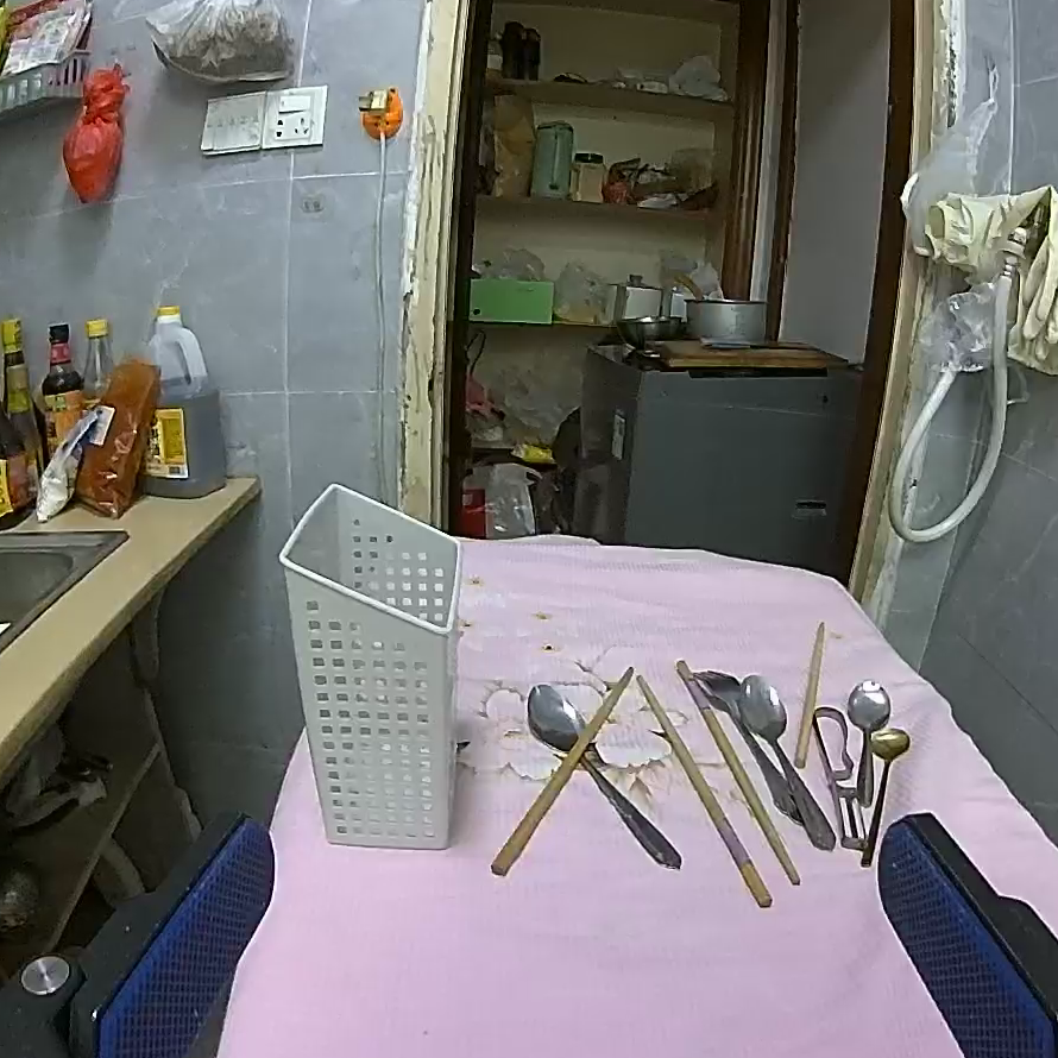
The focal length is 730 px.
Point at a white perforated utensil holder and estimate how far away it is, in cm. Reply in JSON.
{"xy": [376, 669], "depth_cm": 32.6}
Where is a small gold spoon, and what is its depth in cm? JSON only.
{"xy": [887, 747], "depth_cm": 48.6}
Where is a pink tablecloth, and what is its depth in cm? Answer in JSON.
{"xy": [589, 1030], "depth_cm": 28.3}
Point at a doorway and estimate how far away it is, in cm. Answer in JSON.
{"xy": [659, 257], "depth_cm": 208.2}
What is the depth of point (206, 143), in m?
0.73
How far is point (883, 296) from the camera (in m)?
1.00
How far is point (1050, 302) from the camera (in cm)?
68.7
